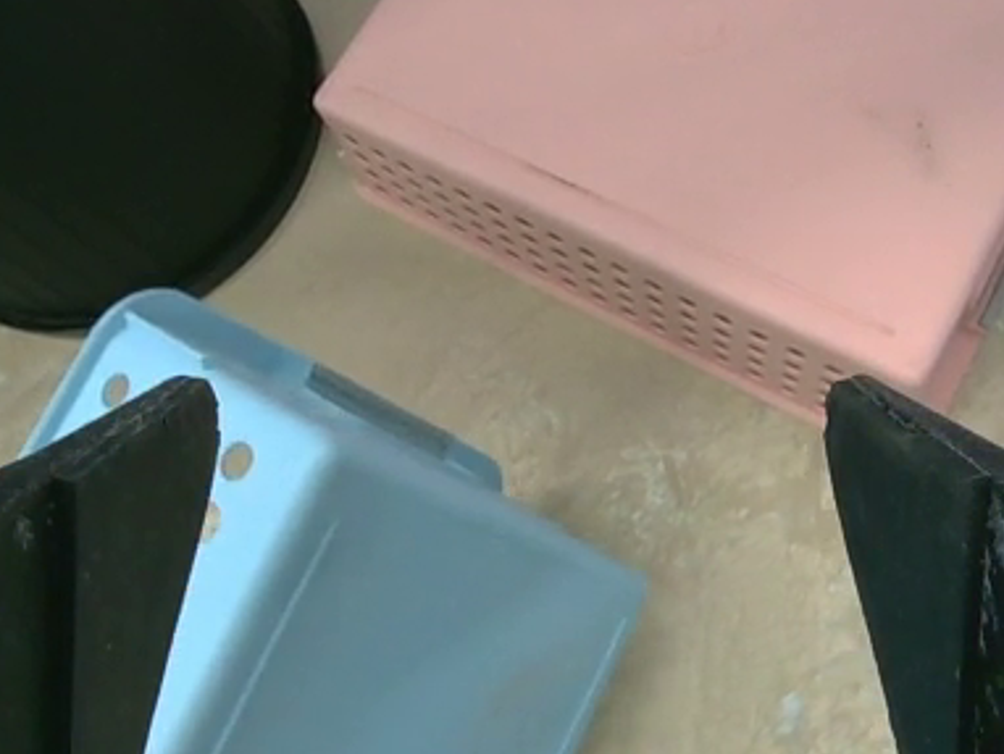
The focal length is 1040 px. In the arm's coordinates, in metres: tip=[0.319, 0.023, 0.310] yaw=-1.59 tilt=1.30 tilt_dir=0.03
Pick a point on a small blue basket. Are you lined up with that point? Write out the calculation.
Small blue basket: at (395, 650)
Where the gripper would land if lowered straight down: (672, 605)
Offset right in the image ≈ -0.059 m
Offset up in the image ≈ -0.026 m
Image right, in the arm's axes = (cos(yaw), sin(yaw)) = (cos(-1.59), sin(-1.59)) = (-0.019, -1.000)
Image up, in the arm's axes = (-sin(yaw), cos(yaw)) = (1.000, -0.019)
Move = offset right × image right + offset up × image up = -0.059 × (-0.019, -1.000) + (-0.026) × (1.000, -0.019) = (-0.025, 0.059) m
Goal = tip + move = (0.319, 0.023) + (-0.025, 0.059) = (0.294, 0.082) m
Length of the move = √((-0.025)² + 0.059²) = 0.064 m
Lined up (within 0.02 m)? 0.064 ≥ 0.02, so no
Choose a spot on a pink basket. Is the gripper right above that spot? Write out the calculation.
Pink basket: at (753, 98)
Where the gripper would land if lowered straight down: (672, 605)
Offset right in the image ≈ 0.048 m
Offset up in the image ≈ 0.177 m
Image right, in the arm's axes = (cos(yaw), sin(yaw)) = (cos(-1.59), sin(-1.59)) = (-0.019, -1.000)
Image up, in the arm's axes = (-sin(yaw), cos(yaw)) = (1.000, -0.019)
Move = offset right × image right + offset up × image up = 0.048 × (-0.019, -1.000) + 0.177 × (1.000, -0.019) = (0.176, -0.051) m
Goal = tip + move = (0.319, 0.023) + (0.176, -0.051) = (0.495, -0.028) m
Length of the move = √(0.176² + (-0.051)²) = 0.183 m
Lined up (within 0.02 m)? 0.183 ≥ 0.02, so no
